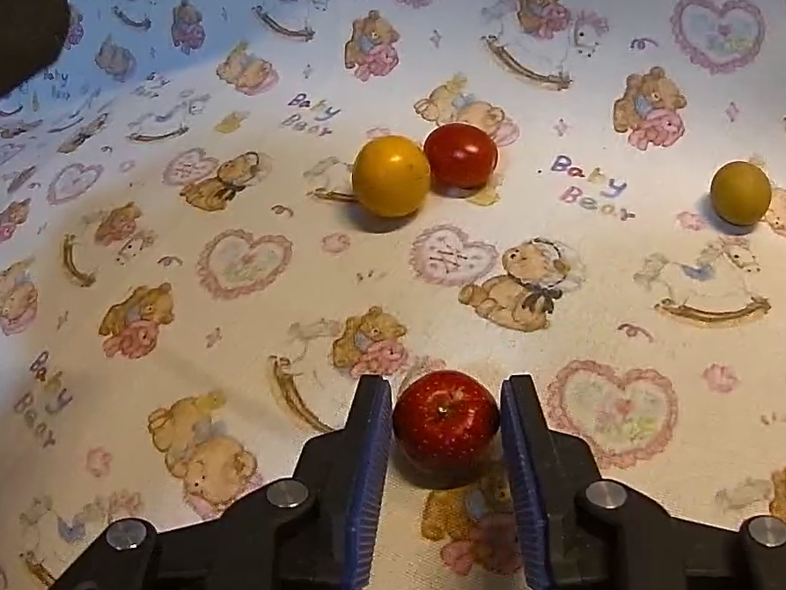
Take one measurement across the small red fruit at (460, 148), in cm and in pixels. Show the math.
Physical size ~ 2.4 cm
Edge pixels: (460, 123), (460, 188)
Size in the image = 188 - 123 = 65 px
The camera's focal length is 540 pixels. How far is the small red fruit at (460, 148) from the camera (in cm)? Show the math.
Distance from the camera = focal length * physical size / size in the image = 540 * 2.4 / 65 = 19.9 cm
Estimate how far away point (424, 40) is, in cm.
23.6
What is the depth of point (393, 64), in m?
0.24
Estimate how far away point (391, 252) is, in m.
0.18
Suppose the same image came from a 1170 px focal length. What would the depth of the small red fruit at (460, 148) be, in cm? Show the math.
Distance from the camera = focal length * physical size / size in the image = 1170 * 2.4 / 65 = 43.2 cm
